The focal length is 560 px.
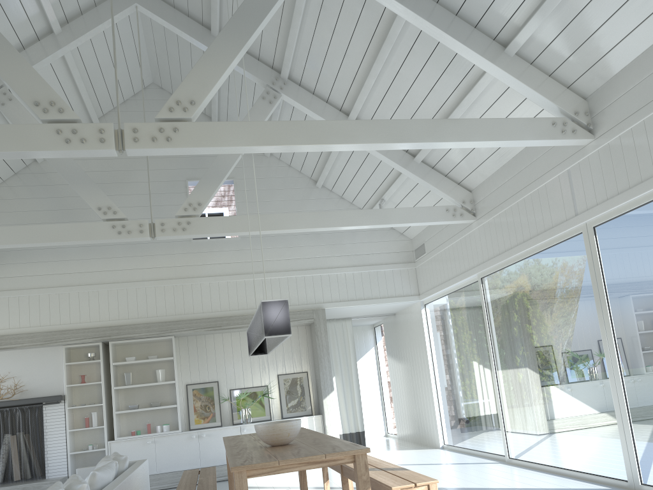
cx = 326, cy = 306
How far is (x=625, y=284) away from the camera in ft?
15.8

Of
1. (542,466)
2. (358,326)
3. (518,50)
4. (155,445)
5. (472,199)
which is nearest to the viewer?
(518,50)

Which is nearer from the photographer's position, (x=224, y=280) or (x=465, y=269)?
(x=465, y=269)

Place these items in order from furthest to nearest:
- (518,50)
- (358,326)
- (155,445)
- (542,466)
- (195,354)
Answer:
(358,326), (195,354), (155,445), (542,466), (518,50)

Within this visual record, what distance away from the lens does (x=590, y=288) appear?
525 cm

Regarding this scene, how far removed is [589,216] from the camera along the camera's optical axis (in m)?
5.13

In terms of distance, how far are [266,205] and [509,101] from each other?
452 centimetres

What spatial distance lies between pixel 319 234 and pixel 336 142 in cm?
471

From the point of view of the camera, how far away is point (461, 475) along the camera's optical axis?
6554mm

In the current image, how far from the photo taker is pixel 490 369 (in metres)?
7.36

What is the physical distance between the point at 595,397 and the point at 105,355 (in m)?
6.74

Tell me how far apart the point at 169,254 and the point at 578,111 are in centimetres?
601

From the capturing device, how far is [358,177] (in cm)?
850

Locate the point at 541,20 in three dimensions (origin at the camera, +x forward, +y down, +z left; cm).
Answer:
(449, -229, -171)

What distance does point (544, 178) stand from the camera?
5.75 metres

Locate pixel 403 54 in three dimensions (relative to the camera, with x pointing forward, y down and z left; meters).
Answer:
(5.70, -2.55, -0.79)

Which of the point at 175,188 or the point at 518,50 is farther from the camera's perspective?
the point at 175,188

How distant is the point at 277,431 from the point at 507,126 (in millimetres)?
3219

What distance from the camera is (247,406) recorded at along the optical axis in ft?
28.1

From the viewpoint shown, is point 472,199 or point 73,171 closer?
point 73,171

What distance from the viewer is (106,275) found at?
844 cm

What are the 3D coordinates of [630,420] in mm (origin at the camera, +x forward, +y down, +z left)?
(4886, 985, -2641)

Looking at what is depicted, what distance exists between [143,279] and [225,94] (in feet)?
9.87
